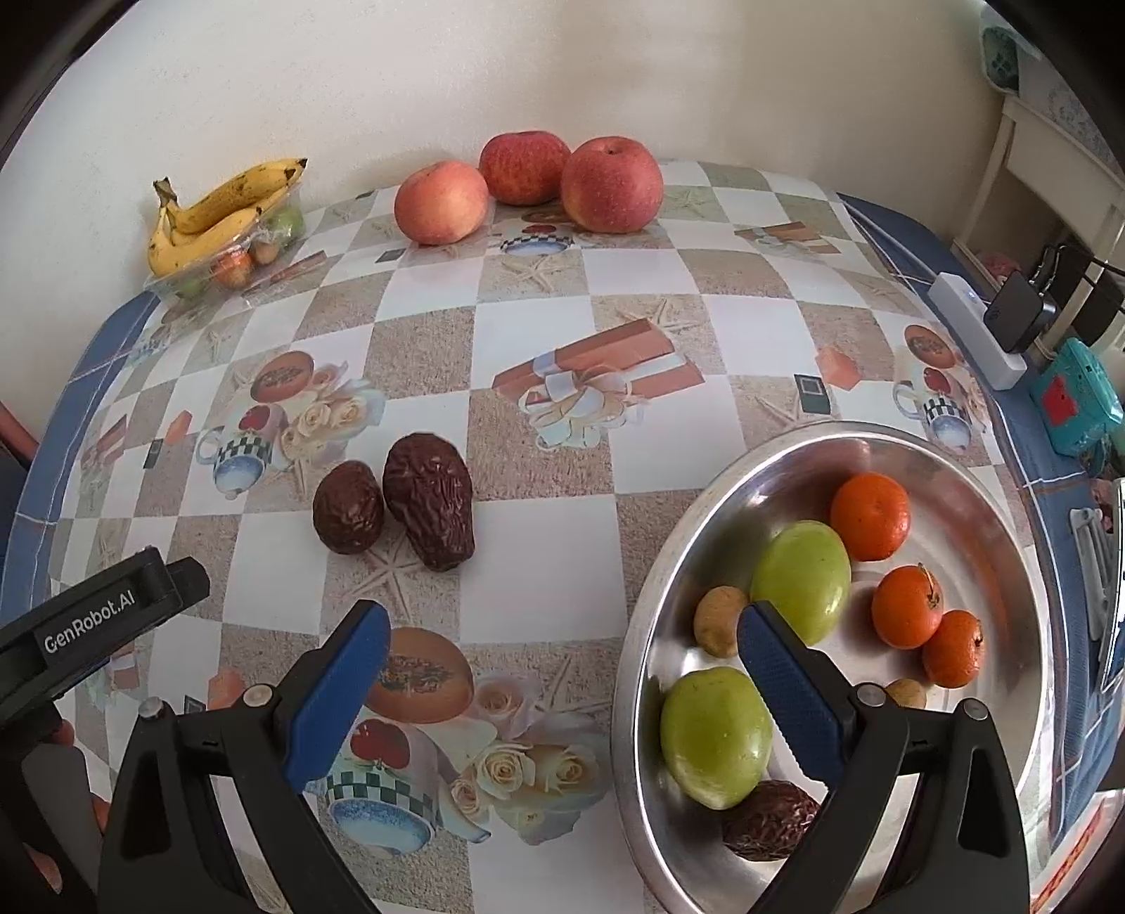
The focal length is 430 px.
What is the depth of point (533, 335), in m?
0.221
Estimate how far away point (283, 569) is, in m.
0.173
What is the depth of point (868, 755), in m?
0.047
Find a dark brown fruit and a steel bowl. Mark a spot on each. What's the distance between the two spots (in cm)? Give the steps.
Dark brown fruit: at (427, 484), depth ≈ 15.9 cm
Steel bowl: at (787, 480), depth ≈ 16.1 cm
Difference across the image ≈ 14.4 cm
Depth difference = 16.1 - 15.9 = 0.2 cm
Total distance = √(difference across the image² + depth difference²) = √(14.4² + 0.2²) = 14.4 cm
